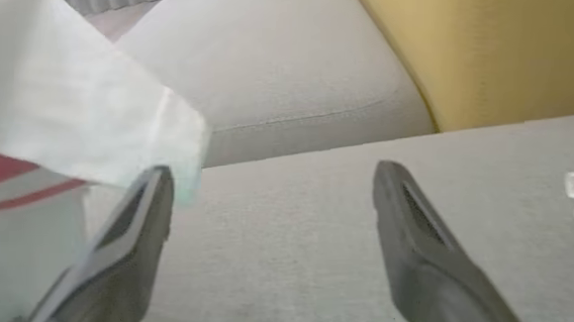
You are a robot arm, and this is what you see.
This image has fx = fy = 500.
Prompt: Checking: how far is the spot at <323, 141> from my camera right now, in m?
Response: 0.574

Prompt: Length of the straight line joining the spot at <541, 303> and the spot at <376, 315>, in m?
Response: 0.073

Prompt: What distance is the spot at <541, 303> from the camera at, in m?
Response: 0.230

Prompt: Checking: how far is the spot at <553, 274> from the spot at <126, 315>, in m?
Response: 0.225

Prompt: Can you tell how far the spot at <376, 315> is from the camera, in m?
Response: 0.239

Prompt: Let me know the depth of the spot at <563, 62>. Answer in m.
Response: 0.473

